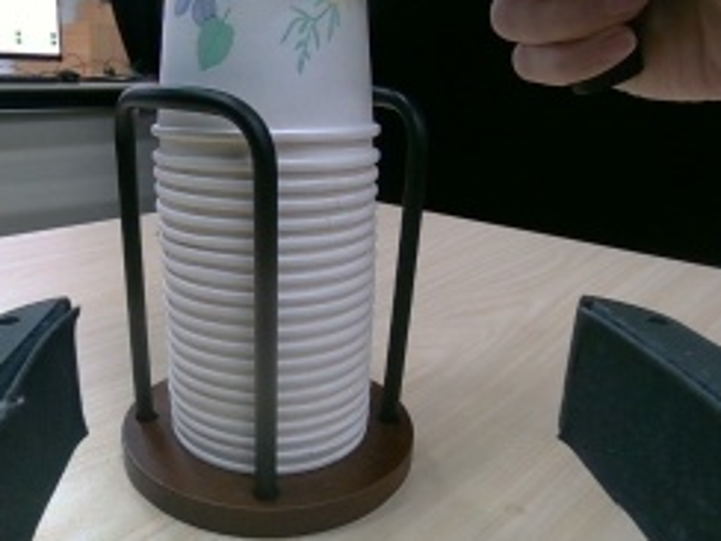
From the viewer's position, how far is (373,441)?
227 mm

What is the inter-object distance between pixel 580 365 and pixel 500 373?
0.757ft

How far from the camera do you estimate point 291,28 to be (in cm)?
17.0

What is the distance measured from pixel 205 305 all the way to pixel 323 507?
0.233ft

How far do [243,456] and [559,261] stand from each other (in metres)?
0.39

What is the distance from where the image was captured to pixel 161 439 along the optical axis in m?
0.22

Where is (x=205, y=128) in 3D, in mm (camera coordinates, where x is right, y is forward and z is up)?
(-43, 174, 39)

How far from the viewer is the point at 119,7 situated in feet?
6.37

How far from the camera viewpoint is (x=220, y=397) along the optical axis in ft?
0.64

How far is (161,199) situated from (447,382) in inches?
6.79

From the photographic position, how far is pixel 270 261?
16.9cm

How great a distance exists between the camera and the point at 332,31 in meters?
0.18

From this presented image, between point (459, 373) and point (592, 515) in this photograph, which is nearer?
point (592, 515)

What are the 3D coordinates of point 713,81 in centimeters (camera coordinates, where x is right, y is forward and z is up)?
(11.3, 23.1, 6.1)

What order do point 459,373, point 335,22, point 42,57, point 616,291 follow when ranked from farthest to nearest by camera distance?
point 42,57, point 616,291, point 459,373, point 335,22

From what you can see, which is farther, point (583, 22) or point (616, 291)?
point (616, 291)

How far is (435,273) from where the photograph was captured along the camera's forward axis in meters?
0.47

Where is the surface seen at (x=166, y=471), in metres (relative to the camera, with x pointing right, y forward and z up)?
(-0.063, 0.200, -0.066)

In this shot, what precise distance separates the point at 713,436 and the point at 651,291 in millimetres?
425

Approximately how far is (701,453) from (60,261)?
44.7cm

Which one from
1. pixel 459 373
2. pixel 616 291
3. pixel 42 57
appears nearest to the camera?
pixel 459 373

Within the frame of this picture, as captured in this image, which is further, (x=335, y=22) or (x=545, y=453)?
(x=545, y=453)

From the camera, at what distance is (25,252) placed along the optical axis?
1.493 feet
